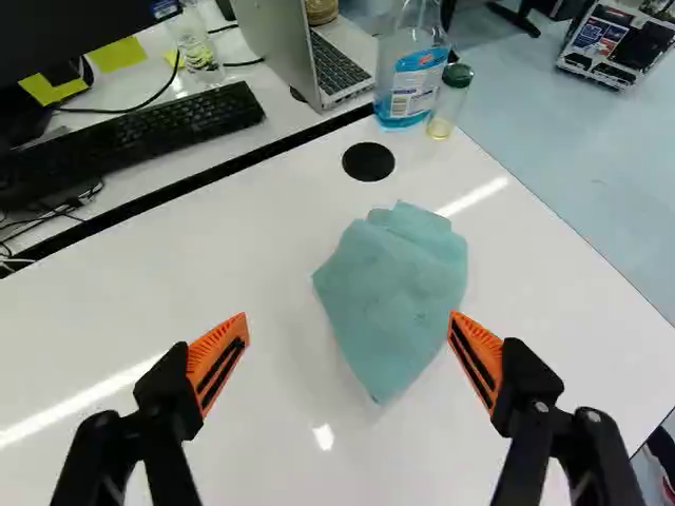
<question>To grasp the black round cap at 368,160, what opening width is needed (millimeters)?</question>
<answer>approx. 90 mm</answer>
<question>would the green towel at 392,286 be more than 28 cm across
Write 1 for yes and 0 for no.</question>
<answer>0</answer>
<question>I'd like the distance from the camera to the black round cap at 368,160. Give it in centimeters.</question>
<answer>approx. 42.9 cm</answer>
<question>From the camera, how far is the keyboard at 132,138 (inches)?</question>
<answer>approx. 16.0 in</answer>
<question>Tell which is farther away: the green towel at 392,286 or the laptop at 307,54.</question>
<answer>the laptop</answer>
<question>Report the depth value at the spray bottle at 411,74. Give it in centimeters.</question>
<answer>approx. 37.8 cm</answer>
